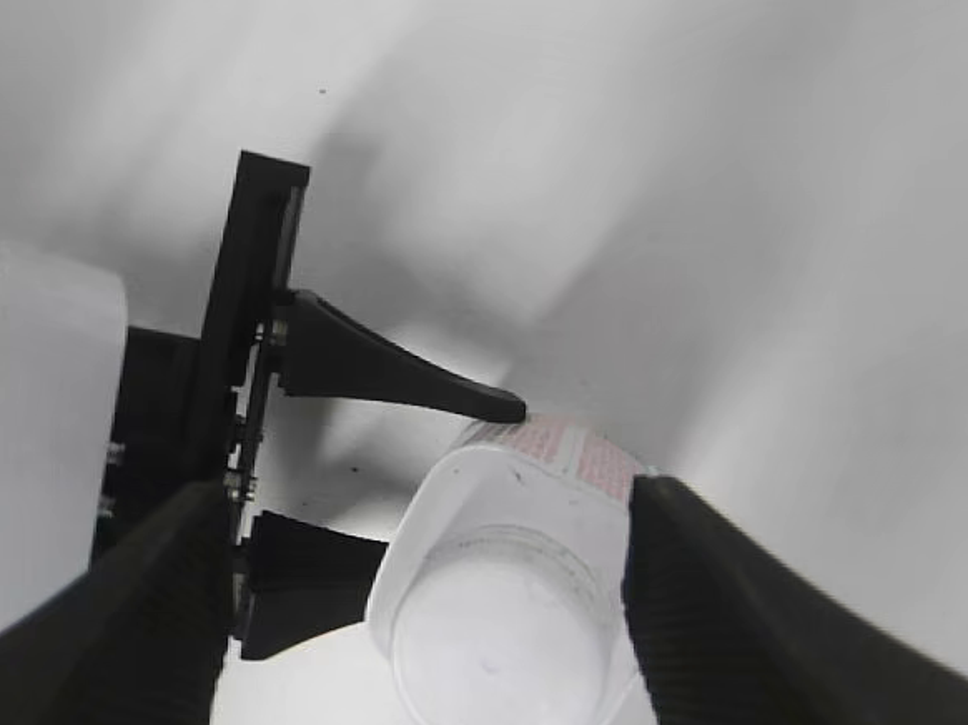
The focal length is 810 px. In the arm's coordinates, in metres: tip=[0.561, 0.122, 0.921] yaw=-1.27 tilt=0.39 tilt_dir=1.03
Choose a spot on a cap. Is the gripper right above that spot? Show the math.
Cap: pixel (494, 657)
Going straight down, the gripper lands at: (492, 458)
Offset right in the picture ~ 0.006 m
Offset up in the picture ~ -0.027 m
Picture right, in the arm's axes = (cos(yaw), sin(yaw)) = (cos(-1.27), sin(-1.27)) = (0.296, -0.955)
Picture up, in the arm's axes = (-sin(yaw), cos(yaw)) = (0.955, 0.296)
Move = offset right * picture right + offset up * picture up = 0.006 * (0.296, -0.955) + (-0.027) * (0.955, 0.296) = (-0.024, -0.014) m
Goal = tip + move = (0.561, 0.122) + (-0.024, -0.014) = (0.537, 0.108) m
Distance to move = sqrt((-0.024)**2 + (-0.014)**2) = 0.028 m
Lined up (within 0.02 m)? 0.028 >= 0.02, so no
